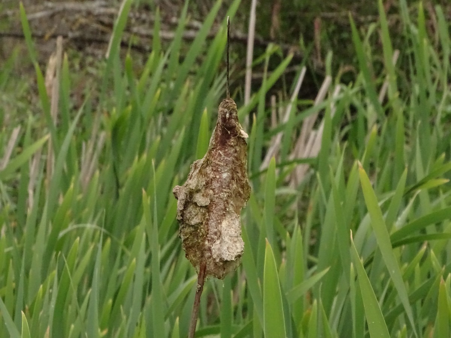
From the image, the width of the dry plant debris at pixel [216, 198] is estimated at 6 cm.
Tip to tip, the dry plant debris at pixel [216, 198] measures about 16 cm.
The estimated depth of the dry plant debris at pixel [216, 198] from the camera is 70 cm.
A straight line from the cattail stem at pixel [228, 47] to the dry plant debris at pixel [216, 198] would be 14 cm long.
